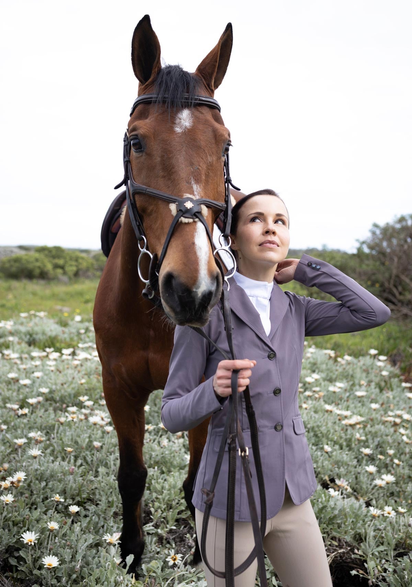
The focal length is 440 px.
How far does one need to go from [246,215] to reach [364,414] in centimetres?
355

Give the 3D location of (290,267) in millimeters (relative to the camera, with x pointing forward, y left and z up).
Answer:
(1955, -371, 114)

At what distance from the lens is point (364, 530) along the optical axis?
2.81m

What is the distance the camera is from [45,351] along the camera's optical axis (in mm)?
6289

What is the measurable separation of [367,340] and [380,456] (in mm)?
4184

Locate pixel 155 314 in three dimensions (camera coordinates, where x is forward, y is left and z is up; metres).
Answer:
(2.29, 0.26, -0.11)

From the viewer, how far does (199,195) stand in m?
1.58

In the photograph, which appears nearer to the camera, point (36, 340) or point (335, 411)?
point (335, 411)

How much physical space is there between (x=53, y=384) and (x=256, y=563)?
3.63 meters

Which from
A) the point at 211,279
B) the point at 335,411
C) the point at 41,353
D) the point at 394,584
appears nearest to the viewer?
the point at 211,279

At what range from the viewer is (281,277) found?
1955 millimetres

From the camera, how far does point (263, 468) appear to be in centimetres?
155

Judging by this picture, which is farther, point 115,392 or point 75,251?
point 75,251

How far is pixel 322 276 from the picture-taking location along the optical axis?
1886 millimetres

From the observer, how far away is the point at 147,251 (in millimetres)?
1746

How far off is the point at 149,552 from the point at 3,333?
17.3 feet

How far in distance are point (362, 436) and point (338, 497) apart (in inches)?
47.0

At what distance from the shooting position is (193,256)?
1400 millimetres

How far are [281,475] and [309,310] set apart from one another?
27.4 inches

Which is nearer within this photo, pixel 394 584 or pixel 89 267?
pixel 394 584

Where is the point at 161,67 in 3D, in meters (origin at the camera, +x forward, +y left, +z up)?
(1.94, 0.20, 0.99)

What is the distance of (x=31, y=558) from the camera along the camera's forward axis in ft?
7.68

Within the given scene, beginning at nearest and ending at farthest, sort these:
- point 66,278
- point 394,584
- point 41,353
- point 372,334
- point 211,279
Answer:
point 211,279 < point 394,584 < point 41,353 < point 372,334 < point 66,278
